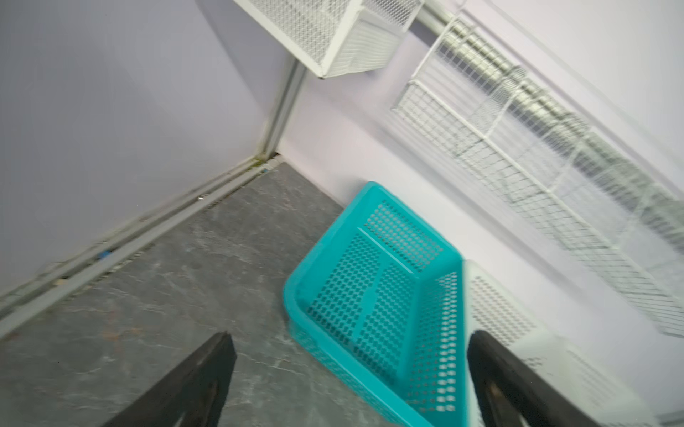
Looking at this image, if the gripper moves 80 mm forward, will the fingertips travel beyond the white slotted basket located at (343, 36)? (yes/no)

no

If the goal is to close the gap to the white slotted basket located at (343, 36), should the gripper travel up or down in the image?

up

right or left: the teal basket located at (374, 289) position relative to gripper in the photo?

right

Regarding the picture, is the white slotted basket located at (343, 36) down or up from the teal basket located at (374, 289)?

up

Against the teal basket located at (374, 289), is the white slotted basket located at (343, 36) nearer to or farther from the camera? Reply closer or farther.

closer

